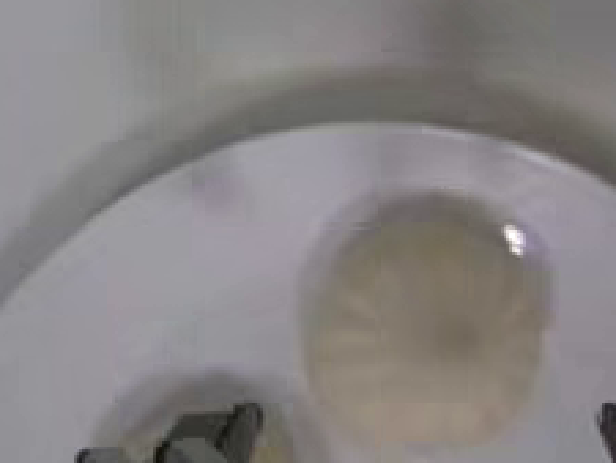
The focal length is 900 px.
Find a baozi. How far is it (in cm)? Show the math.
Pixel: (431, 319)
Edges: (427, 195), (427, 447)
Size in the image = 447 - 195 = 252 px
Real size: about 8.8 cm
Distance = focal length * real size / size in the image = 900 * 8.8 / 252 = 31.4 cm
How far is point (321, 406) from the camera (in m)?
0.308
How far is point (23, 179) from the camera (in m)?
0.304
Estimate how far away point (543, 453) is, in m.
0.318
